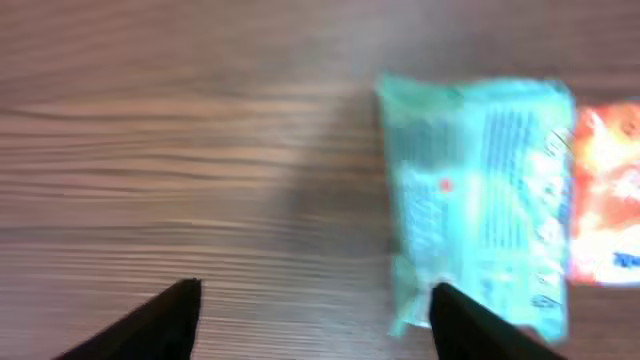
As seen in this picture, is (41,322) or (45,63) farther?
(41,322)

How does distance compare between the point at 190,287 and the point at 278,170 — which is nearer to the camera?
the point at 190,287

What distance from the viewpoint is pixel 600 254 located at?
133 millimetres

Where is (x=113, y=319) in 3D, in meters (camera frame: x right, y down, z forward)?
(-0.123, 0.085, 0.194)

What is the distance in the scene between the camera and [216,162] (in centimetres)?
16.7

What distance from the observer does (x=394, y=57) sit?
0.15 m

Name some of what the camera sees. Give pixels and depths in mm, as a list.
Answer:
- teal packet (478, 200): 135 mm
- orange wrapper (605, 190): 127 mm
- worktop (180, 130): 166 mm

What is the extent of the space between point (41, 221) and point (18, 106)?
0.07 meters

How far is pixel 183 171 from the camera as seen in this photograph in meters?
0.17

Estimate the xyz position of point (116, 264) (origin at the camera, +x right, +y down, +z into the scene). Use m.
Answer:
(-0.116, 0.050, 0.186)

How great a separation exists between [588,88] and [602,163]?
0.04 m

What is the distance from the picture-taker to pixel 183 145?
16.7 centimetres

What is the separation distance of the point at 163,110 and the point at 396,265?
0.465ft

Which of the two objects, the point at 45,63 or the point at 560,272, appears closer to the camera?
the point at 560,272

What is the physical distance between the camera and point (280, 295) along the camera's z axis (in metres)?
0.18

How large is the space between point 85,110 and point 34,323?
0.14 m

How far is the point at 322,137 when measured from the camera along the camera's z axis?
15.9 cm

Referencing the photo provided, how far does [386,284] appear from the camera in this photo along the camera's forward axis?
6.69 inches
